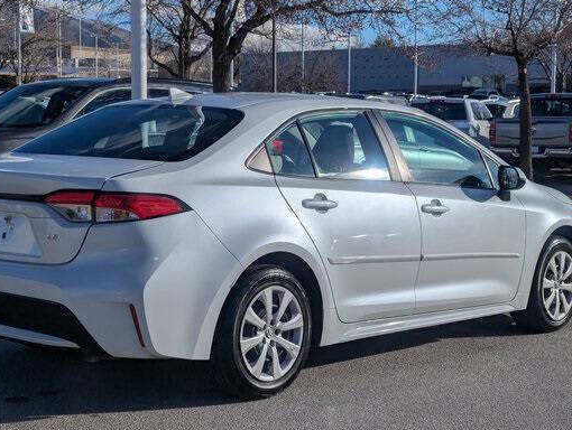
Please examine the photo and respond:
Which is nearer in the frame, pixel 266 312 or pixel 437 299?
pixel 266 312

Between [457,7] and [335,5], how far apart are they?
1.91 m

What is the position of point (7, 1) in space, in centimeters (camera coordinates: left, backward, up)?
(377, -1334, 289)

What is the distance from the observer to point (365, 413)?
5401mm

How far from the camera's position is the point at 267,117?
579 cm

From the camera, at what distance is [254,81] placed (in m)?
41.2

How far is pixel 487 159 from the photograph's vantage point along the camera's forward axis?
7052 millimetres

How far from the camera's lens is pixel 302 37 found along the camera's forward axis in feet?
46.5

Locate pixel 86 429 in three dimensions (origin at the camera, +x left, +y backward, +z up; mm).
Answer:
(1002, -4962, -1081)

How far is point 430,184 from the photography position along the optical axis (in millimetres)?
6495

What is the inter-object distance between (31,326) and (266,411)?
1331 mm

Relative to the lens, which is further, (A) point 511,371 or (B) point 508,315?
(B) point 508,315

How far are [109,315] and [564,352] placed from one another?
3.53 metres

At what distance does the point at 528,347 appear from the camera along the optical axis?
23.1 ft

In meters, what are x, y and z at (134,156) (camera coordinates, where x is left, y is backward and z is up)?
(0.85, -5.51, 0.33)

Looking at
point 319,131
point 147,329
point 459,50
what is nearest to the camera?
point 147,329

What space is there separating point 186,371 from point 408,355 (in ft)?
5.21

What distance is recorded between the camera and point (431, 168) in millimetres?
6644

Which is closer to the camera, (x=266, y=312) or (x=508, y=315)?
(x=266, y=312)

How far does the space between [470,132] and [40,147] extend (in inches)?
633

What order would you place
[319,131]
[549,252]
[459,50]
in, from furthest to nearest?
1. [459,50]
2. [549,252]
3. [319,131]

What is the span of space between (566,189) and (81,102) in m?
11.5

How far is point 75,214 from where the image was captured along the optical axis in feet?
16.2
